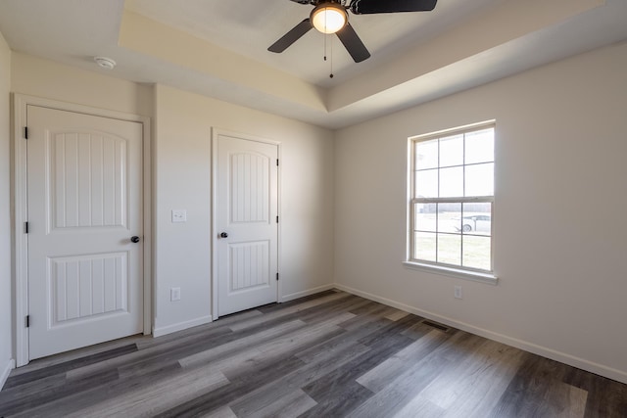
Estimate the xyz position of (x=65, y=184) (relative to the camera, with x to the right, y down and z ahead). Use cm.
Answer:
(-208, -21, 229)

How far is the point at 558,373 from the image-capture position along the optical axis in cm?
205

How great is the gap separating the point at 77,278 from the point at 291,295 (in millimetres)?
2246

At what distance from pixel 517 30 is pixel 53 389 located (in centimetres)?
403

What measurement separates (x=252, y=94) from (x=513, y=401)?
3313 mm

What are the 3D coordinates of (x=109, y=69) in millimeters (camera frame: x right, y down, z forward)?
(-1736, -1191, 2318)

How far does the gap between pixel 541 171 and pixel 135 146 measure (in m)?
3.64

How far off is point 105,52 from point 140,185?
1.12 m

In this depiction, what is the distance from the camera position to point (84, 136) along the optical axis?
2.37 meters

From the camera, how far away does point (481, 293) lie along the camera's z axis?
104 inches

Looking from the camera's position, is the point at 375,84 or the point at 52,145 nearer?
the point at 52,145

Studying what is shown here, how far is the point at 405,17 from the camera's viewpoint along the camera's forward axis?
211 cm

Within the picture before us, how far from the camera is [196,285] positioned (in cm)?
288

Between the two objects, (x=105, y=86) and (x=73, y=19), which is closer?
(x=73, y=19)

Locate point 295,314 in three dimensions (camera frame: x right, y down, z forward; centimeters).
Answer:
(-21, 122, 316)

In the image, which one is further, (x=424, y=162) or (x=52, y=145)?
(x=424, y=162)

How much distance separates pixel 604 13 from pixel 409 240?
2.34m

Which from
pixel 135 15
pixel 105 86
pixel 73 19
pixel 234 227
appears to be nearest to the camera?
pixel 73 19

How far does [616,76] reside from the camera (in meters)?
1.96

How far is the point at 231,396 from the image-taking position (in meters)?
1.81

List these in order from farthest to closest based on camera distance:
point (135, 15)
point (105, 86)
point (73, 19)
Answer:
point (105, 86)
point (135, 15)
point (73, 19)

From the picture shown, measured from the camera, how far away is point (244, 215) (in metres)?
3.24

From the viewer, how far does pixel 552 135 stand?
224 cm
